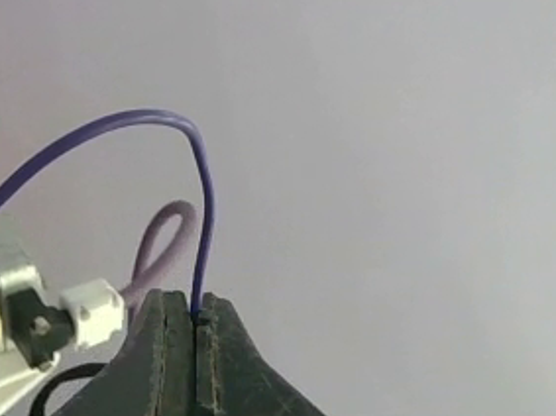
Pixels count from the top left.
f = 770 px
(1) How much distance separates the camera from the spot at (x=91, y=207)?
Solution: The spot at (x=91, y=207) sits about 82.2cm away.
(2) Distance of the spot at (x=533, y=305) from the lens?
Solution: About 82.3cm.
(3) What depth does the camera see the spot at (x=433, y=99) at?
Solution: It's about 82.7cm away.
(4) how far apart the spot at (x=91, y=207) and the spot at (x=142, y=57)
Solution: Roughly 17.1cm in a straight line.
